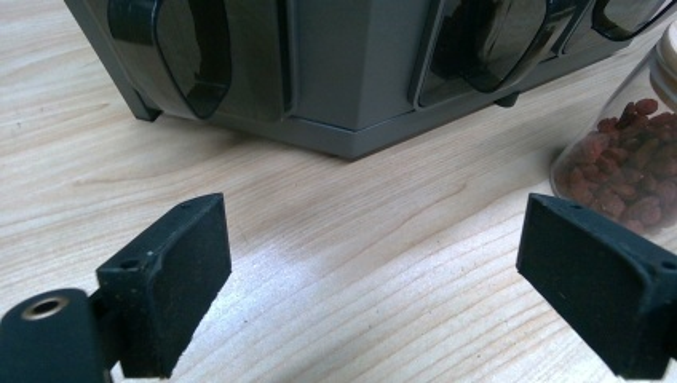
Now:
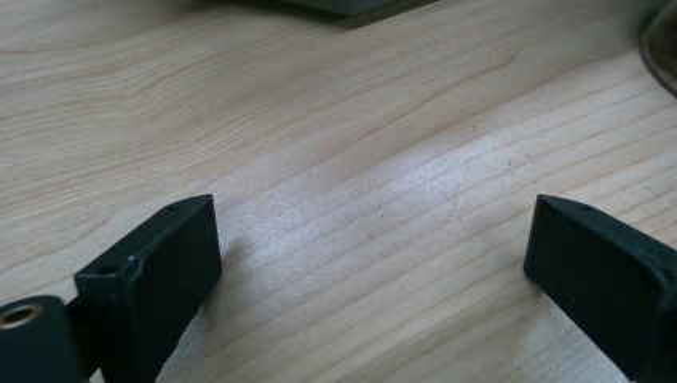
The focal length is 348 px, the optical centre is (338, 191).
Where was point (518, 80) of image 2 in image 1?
[468, 204]
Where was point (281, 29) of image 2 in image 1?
[299, 162]
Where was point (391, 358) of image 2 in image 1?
out of view
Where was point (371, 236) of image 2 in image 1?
[370, 327]
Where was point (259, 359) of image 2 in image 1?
out of view
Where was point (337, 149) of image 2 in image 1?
[344, 260]
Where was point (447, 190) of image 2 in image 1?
[421, 291]
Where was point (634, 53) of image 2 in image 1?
[546, 183]
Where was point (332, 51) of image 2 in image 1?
[337, 181]
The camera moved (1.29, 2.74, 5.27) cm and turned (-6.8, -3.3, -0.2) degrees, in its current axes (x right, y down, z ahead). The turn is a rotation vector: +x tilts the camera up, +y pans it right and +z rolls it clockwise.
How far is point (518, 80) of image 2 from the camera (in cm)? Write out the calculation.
Match in image 1: (468, 204)
Lens distortion: small
Corrected for the turn = (468, 204) rotated by (6.8, 3.3, 0.2) degrees = (492, 163)
Shift in y = 163 − 80 = 83 px
Pixels from centre = 163 − 191 = -28 px
Depth = (focal length × move down − pixels from centre × move ahead) ÷ shift = (348 × 2.74 − (-28) × 5.27) ÷ 83 = (953.52 − (-147.56)) ÷ 83 = 1101.08 ÷ 83 = 13.3 cm
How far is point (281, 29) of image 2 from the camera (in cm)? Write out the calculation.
Match in image 1: (299, 162)
Lens distortion: small
Corrected for the turn = (299, 162) rotated by (6.8, 3.3, 0.2) degrees = (319, 120)
Shift in y = 120 − 29 = 91 px
Pixels from centre = 120 − 191 = -71 px
Depth = (focal length × move down − pixels from centre × move ahead) ÷ shift = (348 × 2.74 − (-71) × 5.27) ÷ 91 = (953.52 − (-374.17)) ÷ 91 = 1327.69 ÷ 91 = 14.6 cm
